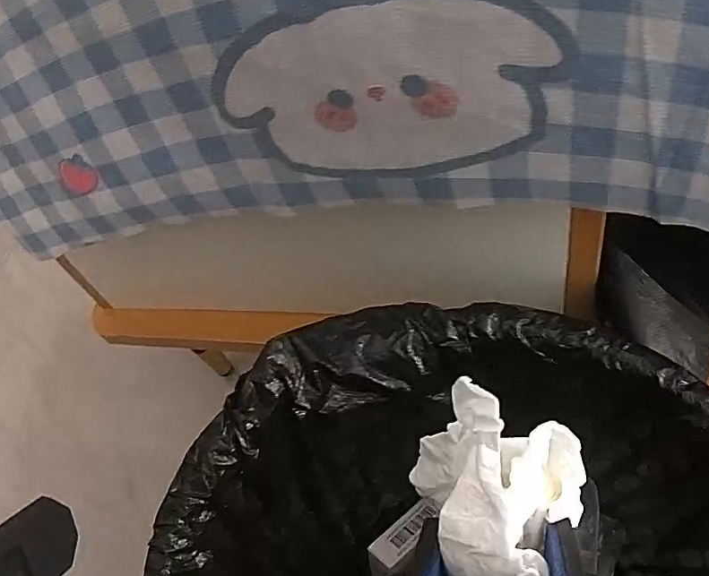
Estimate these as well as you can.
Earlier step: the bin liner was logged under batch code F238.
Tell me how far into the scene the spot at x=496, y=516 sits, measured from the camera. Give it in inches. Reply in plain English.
Close to 3.7 inches.
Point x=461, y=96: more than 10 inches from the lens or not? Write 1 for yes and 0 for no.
0
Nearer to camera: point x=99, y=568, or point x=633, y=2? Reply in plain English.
Point x=633, y=2 is closer to the camera.
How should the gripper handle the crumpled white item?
Hold it gently but securely so that it doesn't tear or slip.
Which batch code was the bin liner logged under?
The bin liner was logged under batch code F238.
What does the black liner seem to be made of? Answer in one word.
Plastic
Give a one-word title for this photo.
Disposal
